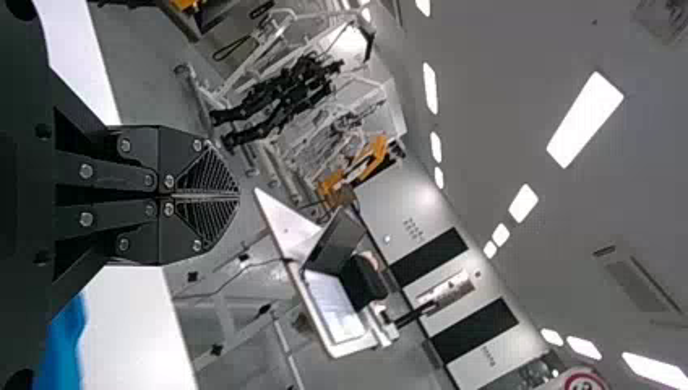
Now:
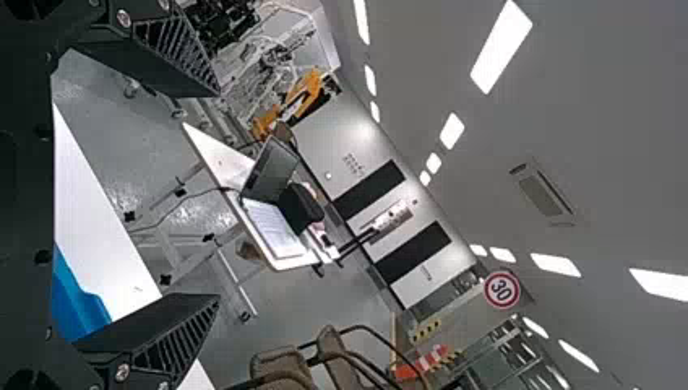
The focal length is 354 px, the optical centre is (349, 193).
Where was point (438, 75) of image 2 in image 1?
[510, 146]
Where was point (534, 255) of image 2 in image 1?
[628, 356]
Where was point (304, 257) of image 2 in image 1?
[362, 340]
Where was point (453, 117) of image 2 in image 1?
[526, 189]
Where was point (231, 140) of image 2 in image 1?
[296, 199]
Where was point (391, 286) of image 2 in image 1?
[448, 367]
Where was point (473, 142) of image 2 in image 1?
[548, 216]
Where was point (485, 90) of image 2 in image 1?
[564, 164]
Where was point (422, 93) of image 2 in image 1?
[491, 162]
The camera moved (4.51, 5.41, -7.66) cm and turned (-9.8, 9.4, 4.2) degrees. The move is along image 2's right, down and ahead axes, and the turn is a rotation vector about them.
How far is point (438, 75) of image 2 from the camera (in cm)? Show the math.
Match in image 1: (510, 146)
Lens distortion: small
Without the rotation = (510, 146) rotated by (9.8, -9.4, -4.2) degrees = (443, 77)
Parallax in x = 443 − 438 = 5 px, too small to triangulate
Estimated depth ≈ 450.6 cm
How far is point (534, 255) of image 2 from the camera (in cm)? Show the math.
Match in image 1: (628, 356)
Lens distortion: small
Without the rotation = (628, 356) rotated by (9.8, -9.4, -4.2) degrees = (540, 260)
Parallax in x = 540 − 534 = 6 px, too small to triangulate
Estimated depth ≈ 537.3 cm
